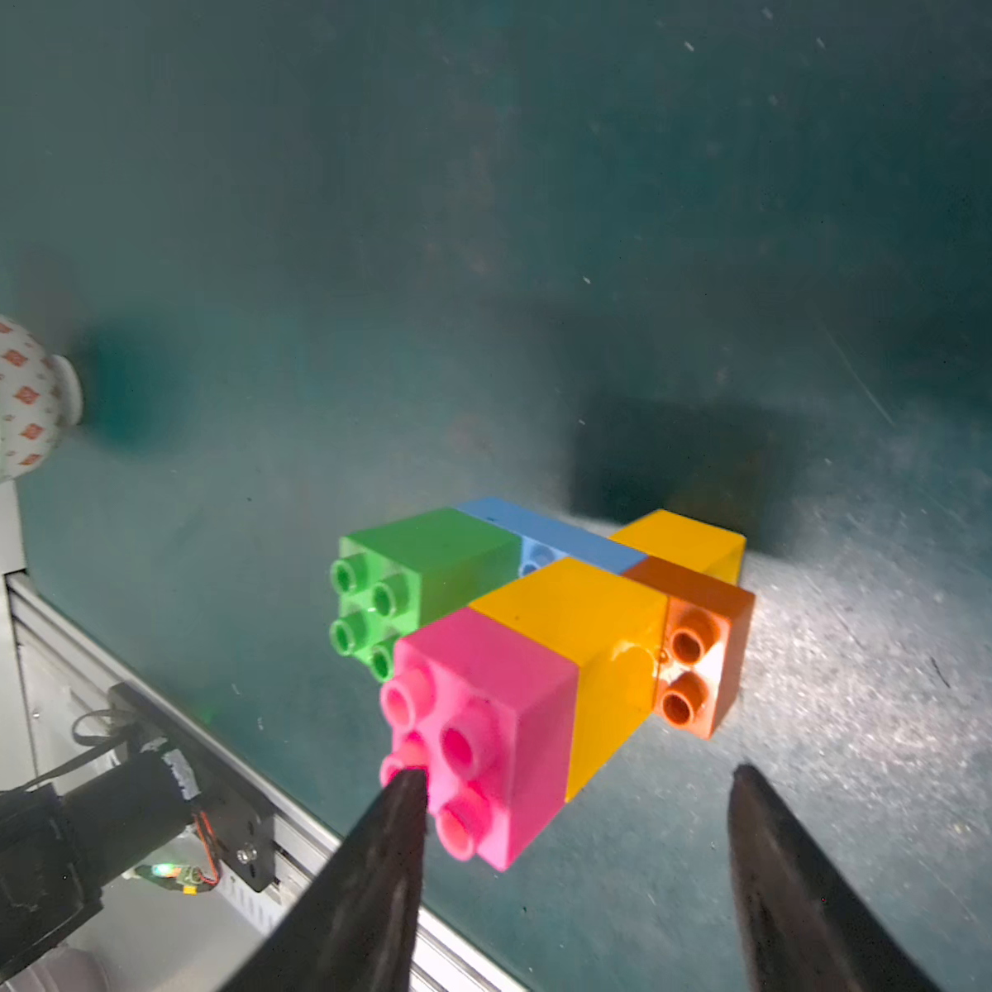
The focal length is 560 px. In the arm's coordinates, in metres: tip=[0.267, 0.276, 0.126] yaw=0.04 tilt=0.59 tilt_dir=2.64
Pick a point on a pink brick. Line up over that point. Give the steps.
Pink brick: at (485, 730)
Going straight down, the gripper lands at: (652, 690)
Error right in the image ≈ -0.015 m
Error up in the image ≈ 0.010 m (as if seen from straight overhead; perspective puts the point's pixel below the landing spot)
Image right, in the arm's axes = (cos(yaw), sin(yaw)) = (cos(0.04), sin(0.04)) = (0.999, 0.040)
Image up, in the arm's axes = (-sin(yaw), cos(yaw)) = (-0.040, 0.999)
Move = error right * image right + error up * image up = -0.015 * (0.999, 0.040) + 0.010 * (-0.040, 0.999) = (-0.015, 0.009) m
Goal = tip + move = (0.267, 0.276) + (-0.015, 0.009) = (0.252, 0.285) m
Distance to move = sqrt((-0.015)^2 + 0.009^2) = 0.017 m
Lined up to begin with (within 0.02 m)? 0.017 < 0.02, so yes
